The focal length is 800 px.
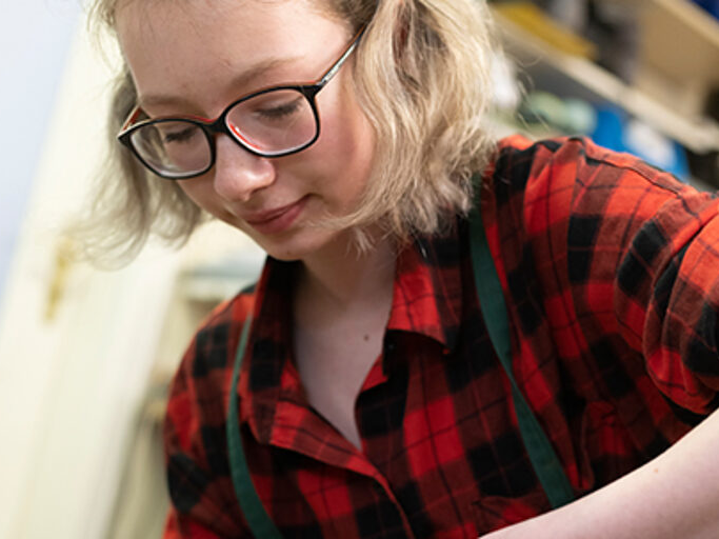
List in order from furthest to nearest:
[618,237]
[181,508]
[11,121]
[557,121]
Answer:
1. [557,121]
2. [11,121]
3. [181,508]
4. [618,237]

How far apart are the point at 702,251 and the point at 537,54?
162 centimetres

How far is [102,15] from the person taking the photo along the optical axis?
2.56 feet

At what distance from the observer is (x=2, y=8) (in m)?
1.75

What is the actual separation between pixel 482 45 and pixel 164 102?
337 millimetres

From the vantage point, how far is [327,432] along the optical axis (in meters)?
0.82

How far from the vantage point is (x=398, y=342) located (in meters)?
0.80

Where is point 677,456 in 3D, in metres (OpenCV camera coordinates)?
(0.21, 0.12, 0.53)

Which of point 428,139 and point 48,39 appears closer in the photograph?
point 428,139

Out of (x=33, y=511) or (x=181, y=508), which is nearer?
(x=181, y=508)

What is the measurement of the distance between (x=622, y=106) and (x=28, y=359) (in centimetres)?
175

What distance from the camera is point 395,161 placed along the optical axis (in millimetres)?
736

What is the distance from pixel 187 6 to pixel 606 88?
1865mm

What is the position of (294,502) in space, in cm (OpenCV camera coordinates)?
(-7, 25, 86)

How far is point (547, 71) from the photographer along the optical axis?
2.22 meters

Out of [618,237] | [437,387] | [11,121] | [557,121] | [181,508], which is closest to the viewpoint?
[618,237]

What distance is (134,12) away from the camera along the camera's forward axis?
27.7 inches

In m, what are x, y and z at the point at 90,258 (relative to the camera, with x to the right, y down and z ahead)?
(-0.34, -0.01, 1.00)

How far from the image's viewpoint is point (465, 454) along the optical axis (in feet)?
2.51

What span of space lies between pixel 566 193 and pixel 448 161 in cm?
13

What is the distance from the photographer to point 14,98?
178 centimetres

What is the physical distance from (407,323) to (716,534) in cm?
34

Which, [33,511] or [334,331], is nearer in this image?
[334,331]
